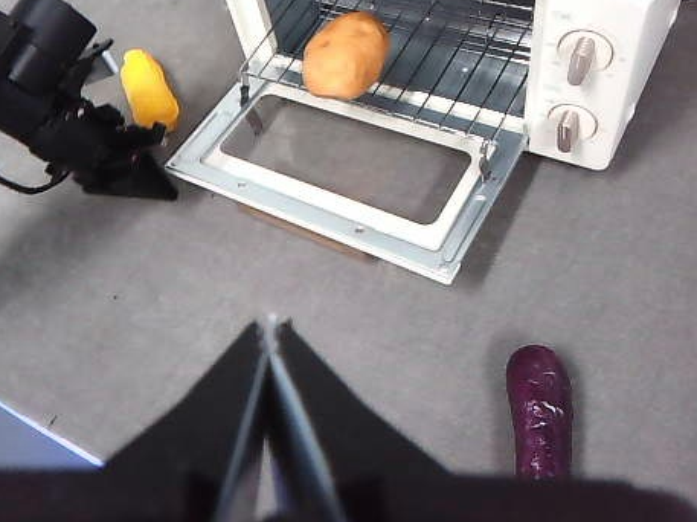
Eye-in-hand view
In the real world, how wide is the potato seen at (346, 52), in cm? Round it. approx. 7 centimeters
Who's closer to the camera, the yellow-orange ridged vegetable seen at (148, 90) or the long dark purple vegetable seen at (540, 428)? the long dark purple vegetable
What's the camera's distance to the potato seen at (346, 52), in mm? approx. 585 millimeters
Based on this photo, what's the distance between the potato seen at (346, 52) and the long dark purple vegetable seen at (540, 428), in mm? approx. 326 millimeters
